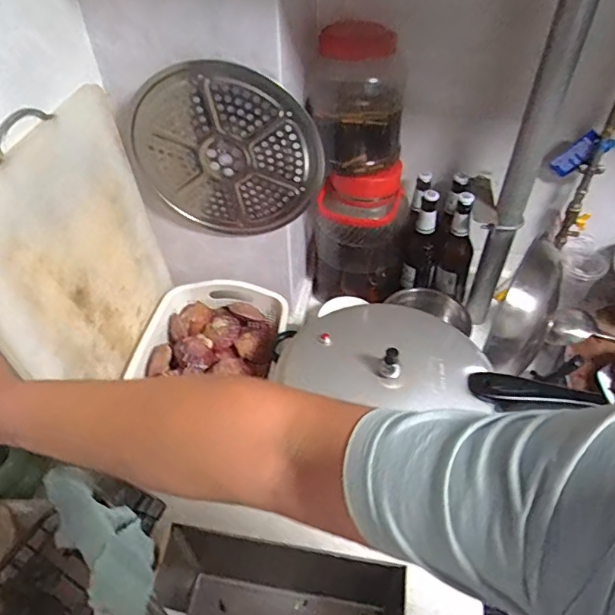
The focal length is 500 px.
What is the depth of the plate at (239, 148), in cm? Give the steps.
Endpoints: (130, 148), (322, 148)
True span ≈ 28.7 cm
Span in pixels = 322 - 130 = 192 px
Depth = focal length * true span / span in pixels = 500 * 28.7 / 192 = 74.7 cm
